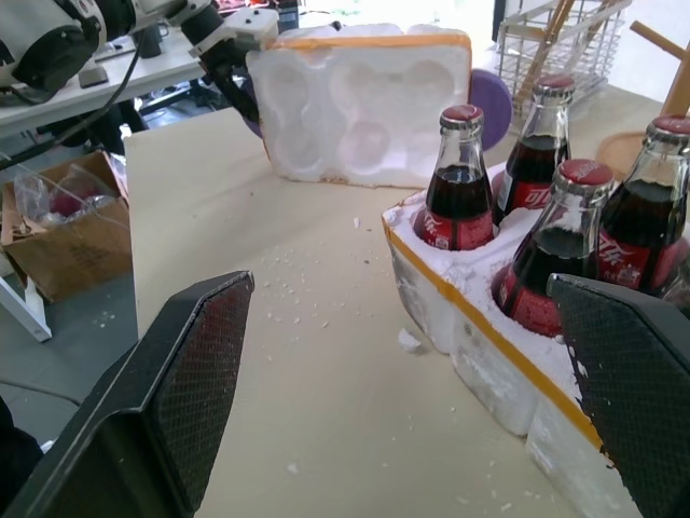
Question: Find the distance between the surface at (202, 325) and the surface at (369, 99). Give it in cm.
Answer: 44.6 centimetres

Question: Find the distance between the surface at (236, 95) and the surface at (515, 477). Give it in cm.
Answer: 48.4 centimetres

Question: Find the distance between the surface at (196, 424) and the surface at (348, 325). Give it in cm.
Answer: 32.8 centimetres

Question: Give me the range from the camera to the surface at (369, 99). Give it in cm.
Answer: 47.2 centimetres

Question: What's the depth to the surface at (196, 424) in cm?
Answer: 6.8 centimetres

